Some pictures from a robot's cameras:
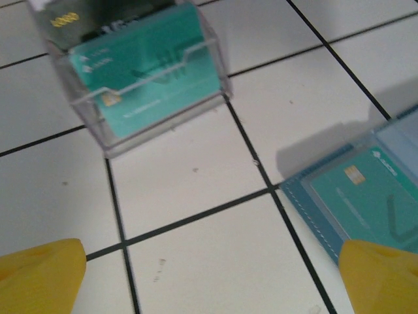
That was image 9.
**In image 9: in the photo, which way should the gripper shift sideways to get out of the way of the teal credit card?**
right

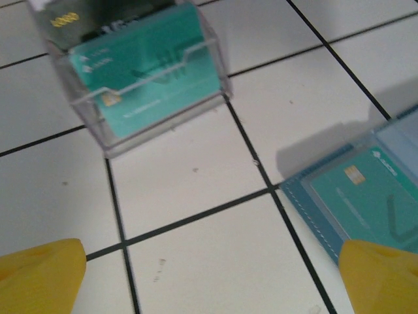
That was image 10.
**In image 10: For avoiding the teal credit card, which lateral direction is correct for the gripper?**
right

